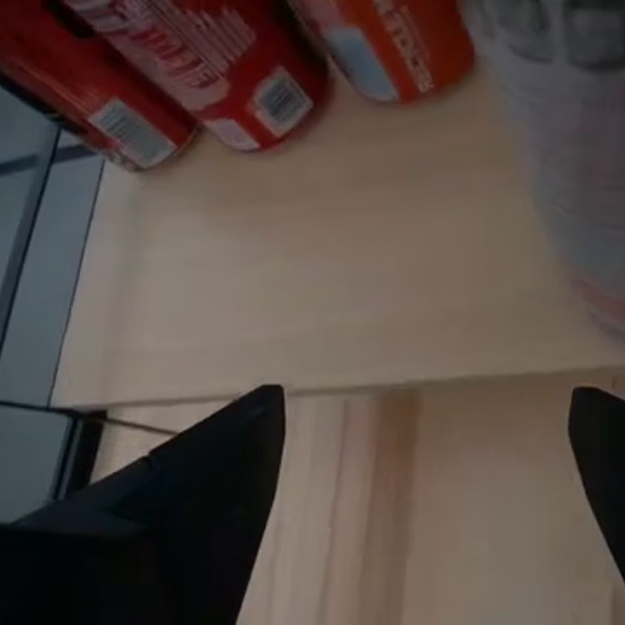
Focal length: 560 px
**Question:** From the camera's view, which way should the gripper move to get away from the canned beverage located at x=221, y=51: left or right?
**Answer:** right

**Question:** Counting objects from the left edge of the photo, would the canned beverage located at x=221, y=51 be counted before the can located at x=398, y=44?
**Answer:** yes

